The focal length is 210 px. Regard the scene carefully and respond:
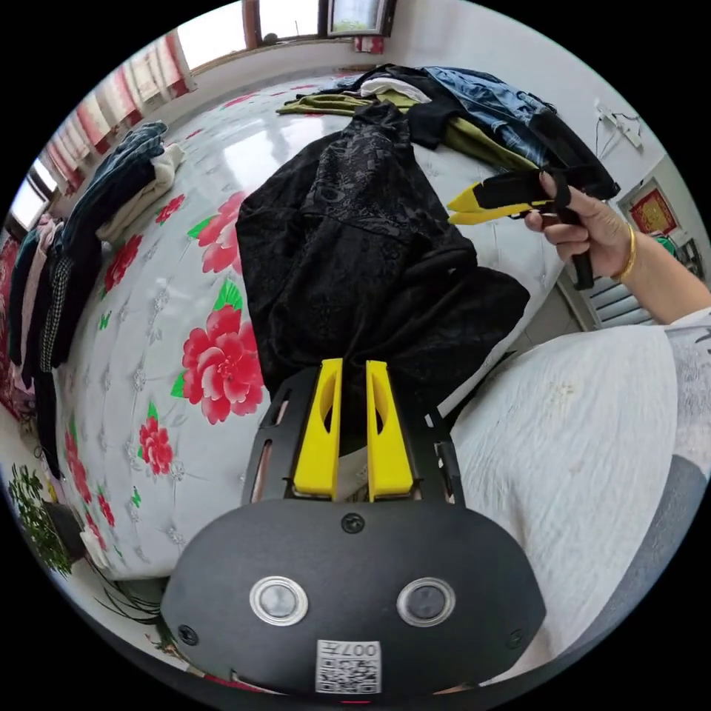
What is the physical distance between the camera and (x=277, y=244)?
213 mm

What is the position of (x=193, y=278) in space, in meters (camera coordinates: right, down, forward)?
(-0.229, -0.115, 0.220)

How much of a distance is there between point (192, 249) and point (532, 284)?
52.3 centimetres

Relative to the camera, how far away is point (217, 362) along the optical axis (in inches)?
8.07

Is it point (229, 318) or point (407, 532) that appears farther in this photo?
point (229, 318)

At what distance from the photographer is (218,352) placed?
207 mm

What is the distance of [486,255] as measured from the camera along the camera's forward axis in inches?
9.14

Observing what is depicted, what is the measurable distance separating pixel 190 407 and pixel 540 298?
0.51 metres

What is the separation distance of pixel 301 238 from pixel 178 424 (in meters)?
0.27

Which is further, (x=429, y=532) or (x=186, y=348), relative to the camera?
(x=186, y=348)

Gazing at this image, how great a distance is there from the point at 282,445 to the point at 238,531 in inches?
1.39

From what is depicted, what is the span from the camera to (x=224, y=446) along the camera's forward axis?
0.615 feet

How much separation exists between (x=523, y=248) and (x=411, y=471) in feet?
1.24

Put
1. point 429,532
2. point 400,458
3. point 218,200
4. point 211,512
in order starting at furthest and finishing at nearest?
point 218,200 > point 211,512 > point 400,458 > point 429,532

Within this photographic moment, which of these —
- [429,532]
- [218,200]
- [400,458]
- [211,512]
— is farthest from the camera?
[218,200]

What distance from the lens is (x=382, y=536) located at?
0.04 m

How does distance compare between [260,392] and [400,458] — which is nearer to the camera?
[400,458]

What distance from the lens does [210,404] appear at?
7.74 inches

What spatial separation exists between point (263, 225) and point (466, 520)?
31.8cm

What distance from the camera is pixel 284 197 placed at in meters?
0.22

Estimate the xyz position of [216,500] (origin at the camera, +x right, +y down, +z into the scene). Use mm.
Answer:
(-164, 160, 172)

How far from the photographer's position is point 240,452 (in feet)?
0.61

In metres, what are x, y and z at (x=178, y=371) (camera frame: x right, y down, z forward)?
(-0.226, 0.013, 0.201)
